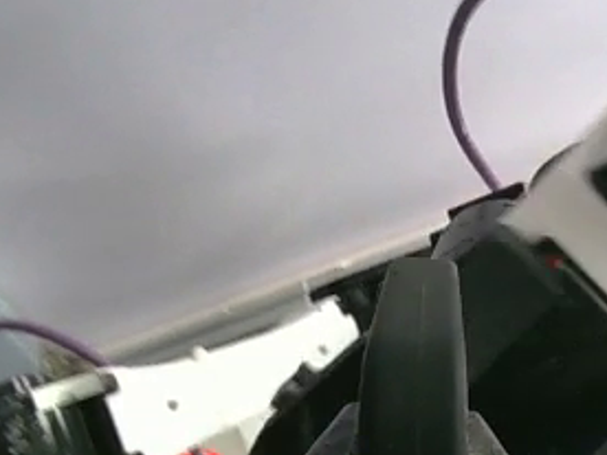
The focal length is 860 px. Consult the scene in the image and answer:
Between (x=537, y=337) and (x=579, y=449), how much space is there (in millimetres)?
32

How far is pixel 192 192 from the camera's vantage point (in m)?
0.74

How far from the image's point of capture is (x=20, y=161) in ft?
2.26

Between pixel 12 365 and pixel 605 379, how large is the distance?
61.4 centimetres

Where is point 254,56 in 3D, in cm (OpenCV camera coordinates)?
(-3.3, -12.3, 65.7)

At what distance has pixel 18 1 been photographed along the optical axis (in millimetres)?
595

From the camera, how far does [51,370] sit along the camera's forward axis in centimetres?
81.1

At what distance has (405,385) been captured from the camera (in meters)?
0.11

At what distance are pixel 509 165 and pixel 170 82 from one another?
32.5 cm

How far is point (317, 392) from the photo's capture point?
240mm

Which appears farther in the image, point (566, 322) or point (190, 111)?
point (190, 111)

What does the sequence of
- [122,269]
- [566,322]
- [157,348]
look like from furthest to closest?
[157,348] → [122,269] → [566,322]

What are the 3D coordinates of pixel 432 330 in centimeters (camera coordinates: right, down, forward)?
(1.8, 1.4, 11.8)

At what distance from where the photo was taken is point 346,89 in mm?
696

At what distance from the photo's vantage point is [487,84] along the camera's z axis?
0.72 m

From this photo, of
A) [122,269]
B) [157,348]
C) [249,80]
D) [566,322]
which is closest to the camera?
[566,322]

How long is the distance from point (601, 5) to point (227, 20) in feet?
0.98

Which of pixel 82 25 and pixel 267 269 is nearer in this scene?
pixel 82 25

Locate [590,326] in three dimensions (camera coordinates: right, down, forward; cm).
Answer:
(7.4, 2.5, 21.5)

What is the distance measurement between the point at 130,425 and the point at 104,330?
1.323 ft

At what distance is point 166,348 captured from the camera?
85.8 cm

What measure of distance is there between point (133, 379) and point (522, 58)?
42.3 cm
